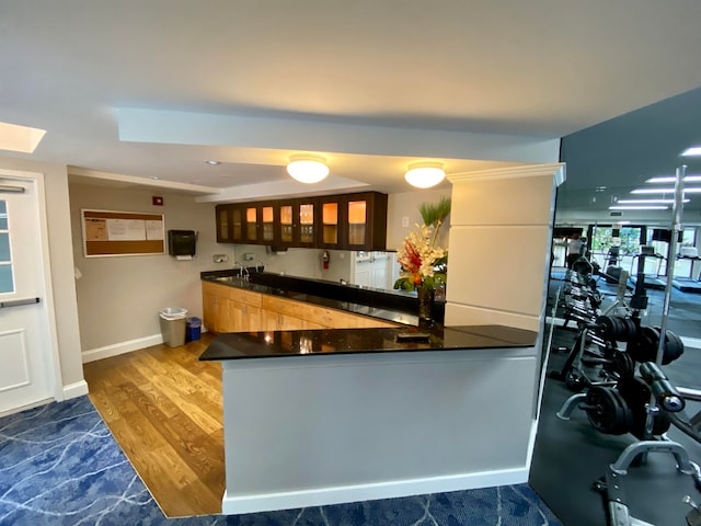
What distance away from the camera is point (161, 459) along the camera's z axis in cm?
219

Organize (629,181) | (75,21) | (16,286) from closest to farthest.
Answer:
(75,21)
(16,286)
(629,181)

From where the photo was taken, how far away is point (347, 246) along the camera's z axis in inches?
136

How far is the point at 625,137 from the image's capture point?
226 centimetres

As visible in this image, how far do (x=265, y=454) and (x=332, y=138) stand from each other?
1.84 meters

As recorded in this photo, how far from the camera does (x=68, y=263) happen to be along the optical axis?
113 inches

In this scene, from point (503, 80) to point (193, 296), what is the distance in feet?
16.3

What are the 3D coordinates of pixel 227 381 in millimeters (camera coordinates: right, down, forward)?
(-679, 654, 1637)

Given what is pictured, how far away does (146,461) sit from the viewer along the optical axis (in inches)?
85.3

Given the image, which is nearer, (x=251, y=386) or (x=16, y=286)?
(x=251, y=386)

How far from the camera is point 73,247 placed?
3564 mm

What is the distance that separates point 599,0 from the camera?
0.74 metres

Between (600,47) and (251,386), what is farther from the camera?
(251,386)

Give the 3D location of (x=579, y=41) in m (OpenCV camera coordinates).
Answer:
(0.69, -0.66, 0.89)

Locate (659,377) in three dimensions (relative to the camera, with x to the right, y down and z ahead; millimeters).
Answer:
(1951, 722, 1874)

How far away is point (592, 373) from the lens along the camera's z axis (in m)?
3.61

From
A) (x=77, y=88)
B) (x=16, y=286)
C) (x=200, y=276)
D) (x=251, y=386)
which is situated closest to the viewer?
(x=77, y=88)

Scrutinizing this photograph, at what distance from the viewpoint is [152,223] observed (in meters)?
4.21

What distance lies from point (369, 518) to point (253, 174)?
303cm

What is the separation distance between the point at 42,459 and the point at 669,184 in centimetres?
625

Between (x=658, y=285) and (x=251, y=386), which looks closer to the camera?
(x=251, y=386)

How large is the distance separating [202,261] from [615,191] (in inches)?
238

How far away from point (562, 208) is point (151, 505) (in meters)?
4.36
